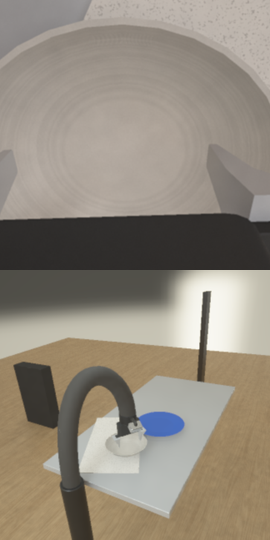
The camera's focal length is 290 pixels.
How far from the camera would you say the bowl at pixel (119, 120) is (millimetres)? roughly 190 mm
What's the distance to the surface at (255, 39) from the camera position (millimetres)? roughly 169 mm
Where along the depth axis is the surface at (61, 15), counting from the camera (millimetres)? roughly 165 mm
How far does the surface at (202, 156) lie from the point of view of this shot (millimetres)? roughly 203 mm
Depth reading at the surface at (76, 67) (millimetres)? roughly 161 mm
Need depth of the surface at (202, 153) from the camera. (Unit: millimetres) roughly 202 mm
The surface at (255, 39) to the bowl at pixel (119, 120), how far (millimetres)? roughly 94 mm
